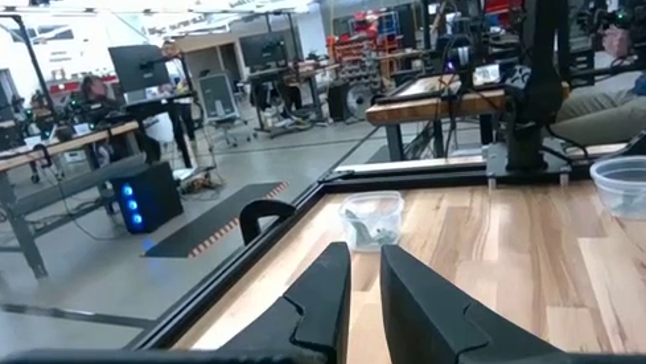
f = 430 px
How much extra depth does the spot at pixel column 68, row 187 have over the spot at pixel column 510, row 135, in cm? Format: JSON
Answer:
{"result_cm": 266}
Can you tell how far the spot at pixel column 142, row 240 is from the camera, in cm? Format: JSON
Answer:
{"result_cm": 339}
Depth of the spot at pixel column 245, row 80 from the viewer, in cm? Format: JSON
Answer:
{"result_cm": 571}
How far back from the lens is the spot at pixel column 176, row 21, in cm? Format: JSON
Answer:
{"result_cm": 565}
